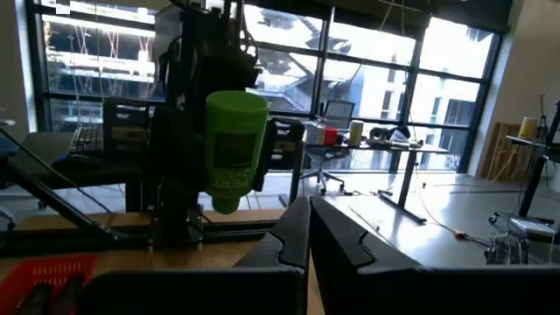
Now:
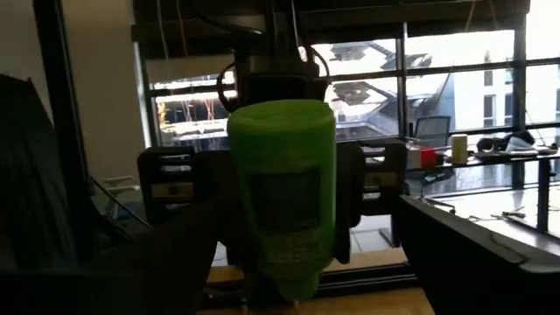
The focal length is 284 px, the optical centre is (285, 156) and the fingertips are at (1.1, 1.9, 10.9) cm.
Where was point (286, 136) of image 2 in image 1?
[241, 114]
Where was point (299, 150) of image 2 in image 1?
[247, 123]
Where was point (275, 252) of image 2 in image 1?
[219, 180]
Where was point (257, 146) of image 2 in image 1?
[224, 118]
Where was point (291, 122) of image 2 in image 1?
[245, 107]
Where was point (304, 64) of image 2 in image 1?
[245, 55]
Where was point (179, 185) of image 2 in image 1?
[136, 131]
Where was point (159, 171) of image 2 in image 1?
[116, 117]
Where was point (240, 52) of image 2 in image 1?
[189, 26]
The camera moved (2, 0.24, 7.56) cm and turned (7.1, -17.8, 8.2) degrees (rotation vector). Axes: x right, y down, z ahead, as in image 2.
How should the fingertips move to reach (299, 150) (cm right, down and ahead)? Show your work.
Match in image 1: (247, 123)
Lens distortion: small, but the point shifts too little to triangulate reliably
Estimated depth ≈ 9.7 cm
Right of the camera = (x - centre x) * depth / focal length = (299 - 285) * 9.7 / 284 = 0.5 cm
Down from the camera = (y - centre y) * depth / focal length = (150 - 156) * 9.7 / 284 = -0.2 cm
Offset = (right, down, depth) - fingertips = (0.5, -0.2, 9.7) - (1.1, 1.9, 10.9) = (-0.6, -2.1, -1.2) cm
Between the fingers? no
